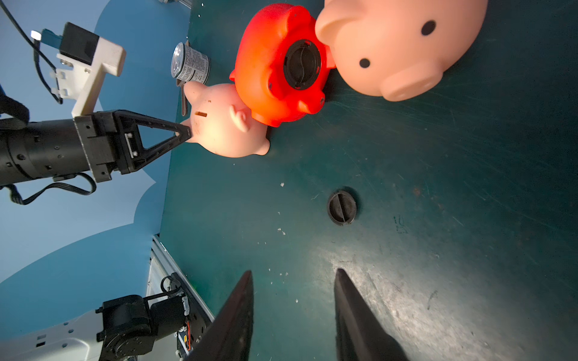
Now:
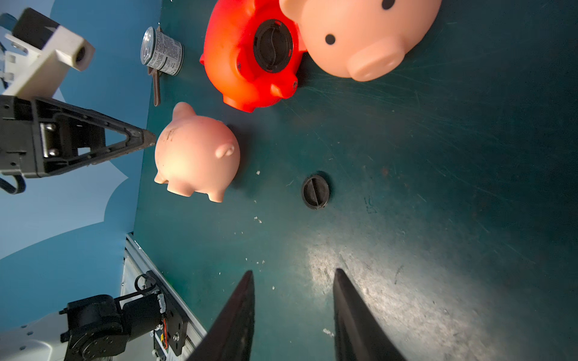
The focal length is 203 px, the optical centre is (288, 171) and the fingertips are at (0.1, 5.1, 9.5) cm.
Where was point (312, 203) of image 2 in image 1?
[338, 219]
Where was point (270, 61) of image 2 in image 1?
[298, 79]
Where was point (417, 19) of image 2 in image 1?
[457, 41]
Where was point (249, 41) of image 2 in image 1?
[279, 62]
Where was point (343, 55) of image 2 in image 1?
[377, 77]
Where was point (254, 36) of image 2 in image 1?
[285, 56]
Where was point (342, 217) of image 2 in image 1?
[370, 235]
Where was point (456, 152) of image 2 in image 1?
[497, 176]
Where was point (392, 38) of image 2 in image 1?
[430, 61]
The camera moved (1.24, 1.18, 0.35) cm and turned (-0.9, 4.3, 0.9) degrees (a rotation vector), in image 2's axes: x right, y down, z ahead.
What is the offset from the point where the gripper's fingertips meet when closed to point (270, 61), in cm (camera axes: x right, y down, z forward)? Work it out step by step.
In image 1: (298, 79)
Lens distortion: small, but non-square pixels can throw off triangulation
Depth by eye ≈ 21.4 cm
Right of the camera ≈ -1.9 cm
Down from the camera ≈ -10.7 cm
From the fingertips = (right, down, depth) − fingertips = (-1.9, -10.7, 21.4) − (0.1, 5.1, 9.5) = (-2.0, -15.8, 11.9) cm
Is that point where the fingertips would close? no
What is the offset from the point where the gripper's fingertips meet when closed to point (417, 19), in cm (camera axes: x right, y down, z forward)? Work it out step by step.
In image 1: (457, 41)
Lens distortion: small, but non-square pixels can throw off triangulation
Depth by eye ≈ 13.0 cm
Right of the camera ≈ 8.3 cm
Down from the camera ≈ -9.1 cm
From the fingertips = (right, down, depth) − fingertips = (8.3, -9.1, 13.0) − (0.1, 5.1, 9.5) = (8.2, -14.2, 3.5) cm
Is that point where the fingertips would close? no
